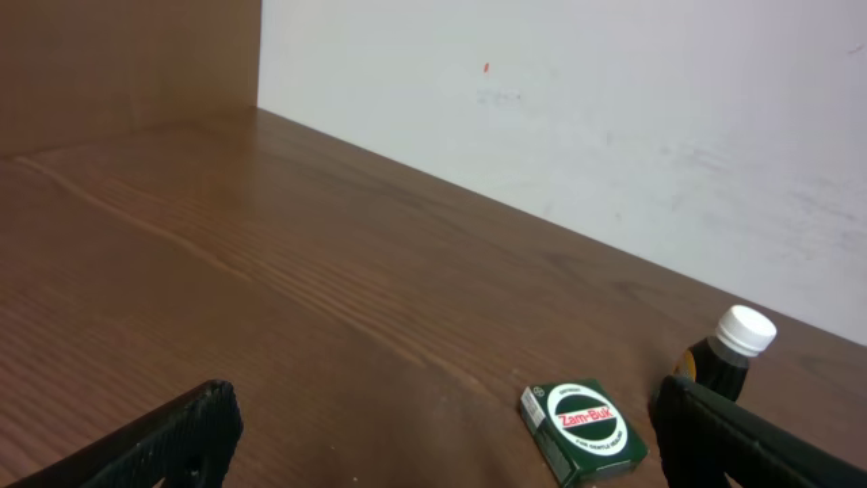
- What's the along-axis gap between the gripper tips and the white cap seen at (745, 330)? I need it in centimeters. A rough figure will do. Reply in plain English.
- Around 16 centimeters forward.
- What's the along-axis gap between the gripper tips and the green square Zam-Buk box seen at (591, 446)? I need it in centimeters. A rough figure will do. Reply in plain English.
- Around 12 centimeters forward.
- What left/right and up/down correction puts the green square Zam-Buk box seen at (591, 446) dead ahead of the jaws? I need it in centimeters. A rough figure will do. Reply in plain English.
- Move 10 centimeters to the right and 16 centimeters down to align with the green square Zam-Buk box seen at (591, 446).
